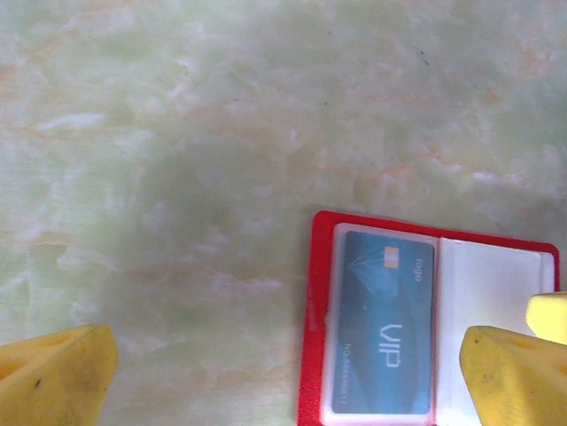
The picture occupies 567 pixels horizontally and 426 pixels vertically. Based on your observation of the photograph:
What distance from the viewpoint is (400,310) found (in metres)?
0.18

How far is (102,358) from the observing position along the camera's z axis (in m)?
0.09

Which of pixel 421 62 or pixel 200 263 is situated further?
pixel 421 62

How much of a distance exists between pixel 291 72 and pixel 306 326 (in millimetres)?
140

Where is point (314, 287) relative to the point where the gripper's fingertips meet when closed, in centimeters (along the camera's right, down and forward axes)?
(1.5, 0.8, 8.1)

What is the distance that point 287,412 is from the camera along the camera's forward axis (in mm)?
167

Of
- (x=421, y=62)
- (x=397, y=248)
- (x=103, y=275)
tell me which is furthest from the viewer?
(x=421, y=62)

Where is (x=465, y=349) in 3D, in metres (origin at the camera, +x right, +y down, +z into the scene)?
(0.050, 0.037, 0.094)

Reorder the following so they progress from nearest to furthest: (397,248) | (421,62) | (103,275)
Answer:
(103,275) < (397,248) < (421,62)

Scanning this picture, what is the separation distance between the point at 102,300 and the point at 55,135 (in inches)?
3.26

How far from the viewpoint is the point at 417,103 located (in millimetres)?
216

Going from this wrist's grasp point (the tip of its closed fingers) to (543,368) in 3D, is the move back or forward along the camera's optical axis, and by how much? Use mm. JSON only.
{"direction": "back", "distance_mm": 29}

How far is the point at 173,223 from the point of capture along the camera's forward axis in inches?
6.75

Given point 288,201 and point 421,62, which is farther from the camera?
point 421,62

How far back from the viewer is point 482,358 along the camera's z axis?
0.09 meters

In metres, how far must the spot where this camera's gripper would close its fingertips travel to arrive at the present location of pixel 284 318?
0.08

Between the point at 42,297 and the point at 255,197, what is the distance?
10.8 centimetres

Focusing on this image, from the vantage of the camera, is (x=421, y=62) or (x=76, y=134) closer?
(x=76, y=134)

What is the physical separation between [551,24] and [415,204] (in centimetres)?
18.8

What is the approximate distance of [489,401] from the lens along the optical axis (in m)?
0.08

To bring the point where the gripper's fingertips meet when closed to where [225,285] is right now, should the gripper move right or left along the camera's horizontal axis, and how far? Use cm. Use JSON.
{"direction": "left", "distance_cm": 3.0}

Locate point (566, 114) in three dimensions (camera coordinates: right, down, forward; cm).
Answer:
(19.8, -6.8, 24.2)

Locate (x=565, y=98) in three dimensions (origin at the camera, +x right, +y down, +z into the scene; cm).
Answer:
(20.0, -8.1, 24.5)

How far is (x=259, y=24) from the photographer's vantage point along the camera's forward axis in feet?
0.66

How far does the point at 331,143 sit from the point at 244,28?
0.08 metres

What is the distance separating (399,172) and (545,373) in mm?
150

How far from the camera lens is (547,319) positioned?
16.2cm
